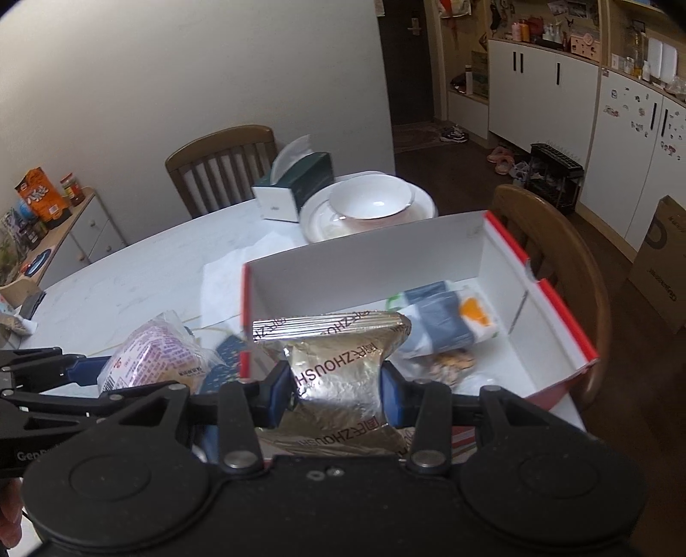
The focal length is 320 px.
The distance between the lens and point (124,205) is 111.2 centimeters.
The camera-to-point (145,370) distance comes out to 15.2 centimeters.
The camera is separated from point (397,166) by 222.6 centimeters.
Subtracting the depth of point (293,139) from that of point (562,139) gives 27.3 centimeters.
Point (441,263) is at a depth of 37.3 centimeters.
